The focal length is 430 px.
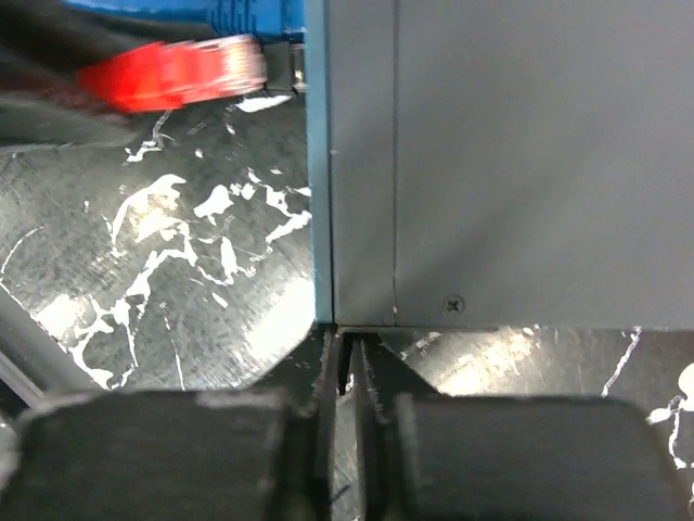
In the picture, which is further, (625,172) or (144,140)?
(144,140)

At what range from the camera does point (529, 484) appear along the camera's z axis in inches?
1.15

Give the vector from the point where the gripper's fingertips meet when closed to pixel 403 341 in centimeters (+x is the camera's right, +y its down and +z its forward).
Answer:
(2.1, 0.8, 0.6)

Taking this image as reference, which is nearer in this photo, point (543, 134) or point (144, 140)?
point (543, 134)

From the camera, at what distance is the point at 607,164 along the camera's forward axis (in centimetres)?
9.2

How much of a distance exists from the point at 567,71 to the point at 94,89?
11.0 centimetres

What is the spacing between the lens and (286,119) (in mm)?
142

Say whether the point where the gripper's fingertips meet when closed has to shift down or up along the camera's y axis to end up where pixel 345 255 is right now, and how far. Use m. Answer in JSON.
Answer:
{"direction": "up", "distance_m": 0.022}

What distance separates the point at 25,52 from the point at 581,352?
18.4 cm

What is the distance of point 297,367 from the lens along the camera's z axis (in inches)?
3.59

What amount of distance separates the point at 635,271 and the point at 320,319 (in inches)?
2.95

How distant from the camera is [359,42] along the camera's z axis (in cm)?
9.3

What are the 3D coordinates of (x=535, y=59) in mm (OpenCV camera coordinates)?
(39, -43, 89)

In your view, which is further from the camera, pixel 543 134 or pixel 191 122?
pixel 191 122

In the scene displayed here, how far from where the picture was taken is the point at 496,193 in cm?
9.5

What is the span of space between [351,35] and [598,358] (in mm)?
135

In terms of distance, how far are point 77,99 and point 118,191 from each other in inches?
2.62

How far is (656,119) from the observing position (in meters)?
0.09

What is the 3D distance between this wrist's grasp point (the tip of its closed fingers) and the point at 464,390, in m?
0.05

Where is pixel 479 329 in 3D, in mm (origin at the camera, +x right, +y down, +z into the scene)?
(31, 16, 103)

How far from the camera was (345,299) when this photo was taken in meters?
0.11

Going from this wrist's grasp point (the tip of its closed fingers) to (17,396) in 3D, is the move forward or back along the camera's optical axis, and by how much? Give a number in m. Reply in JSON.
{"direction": "forward", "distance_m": 0.025}

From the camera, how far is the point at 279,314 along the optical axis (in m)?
0.16

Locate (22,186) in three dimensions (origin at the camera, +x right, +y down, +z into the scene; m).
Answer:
(-0.121, -0.029, 0.154)

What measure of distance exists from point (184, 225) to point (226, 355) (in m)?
0.05
